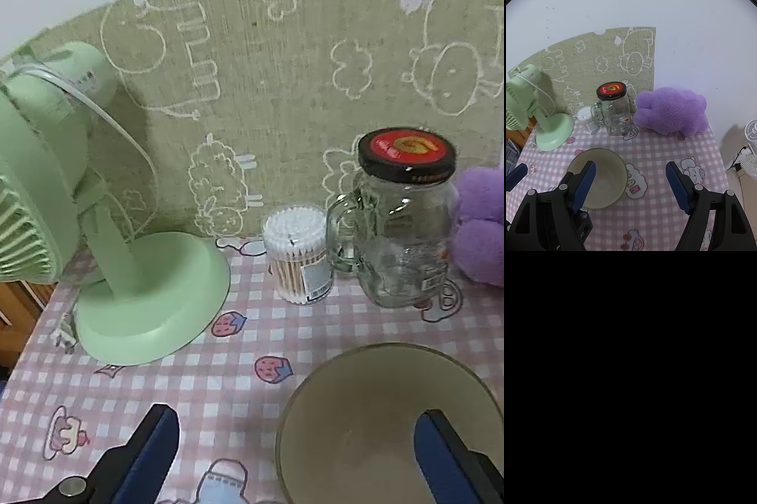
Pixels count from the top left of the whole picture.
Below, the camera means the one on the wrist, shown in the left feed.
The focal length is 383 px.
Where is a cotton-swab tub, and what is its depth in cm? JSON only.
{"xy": [298, 255], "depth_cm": 30.4}
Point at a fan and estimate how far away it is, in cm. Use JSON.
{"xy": [43, 211], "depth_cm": 16.4}
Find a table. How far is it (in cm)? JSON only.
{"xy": [192, 391], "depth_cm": 30.1}
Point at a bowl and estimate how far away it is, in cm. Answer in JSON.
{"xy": [372, 454], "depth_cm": 22.3}
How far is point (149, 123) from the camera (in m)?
0.328
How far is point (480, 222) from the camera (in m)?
0.310
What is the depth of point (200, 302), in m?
0.347
